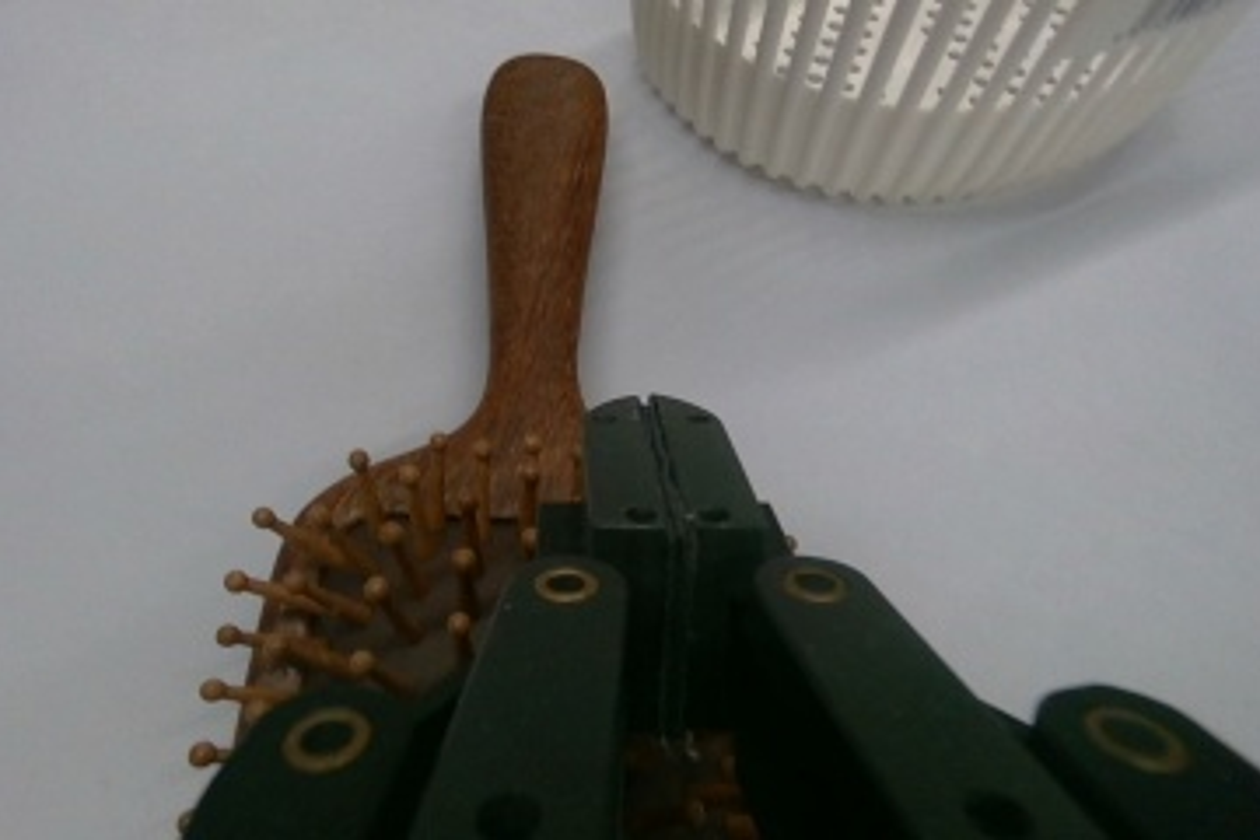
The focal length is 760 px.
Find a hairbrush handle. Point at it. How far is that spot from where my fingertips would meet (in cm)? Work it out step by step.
Where the fingertips would meet: at (633, 470), depth ≈ 11.4 cm
Hairbrush handle: at (544, 124), depth ≈ 17.6 cm
Ahead = object depth - fingertip depth = 17.6 - 11.4 = 6.2 cm
Right of the fingertips ≈ -1.5 cm
Down from the fingertips ≈ -7.6 cm
Straight-line distance = √(ahead² + right² + down²) = √(6.2² + (-1.5)² + (-7.6)²) = 9.9 cm
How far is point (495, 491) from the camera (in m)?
0.116
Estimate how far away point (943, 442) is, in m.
0.154
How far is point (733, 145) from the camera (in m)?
0.186
